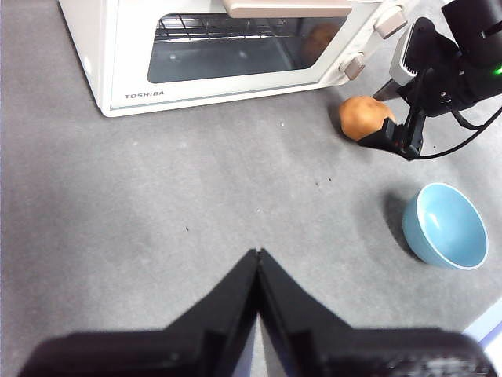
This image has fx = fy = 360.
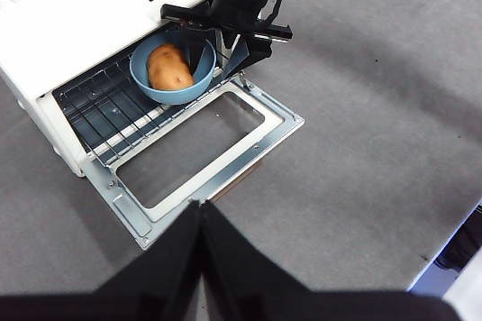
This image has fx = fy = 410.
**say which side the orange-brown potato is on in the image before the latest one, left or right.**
right

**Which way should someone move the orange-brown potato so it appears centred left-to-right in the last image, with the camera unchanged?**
right

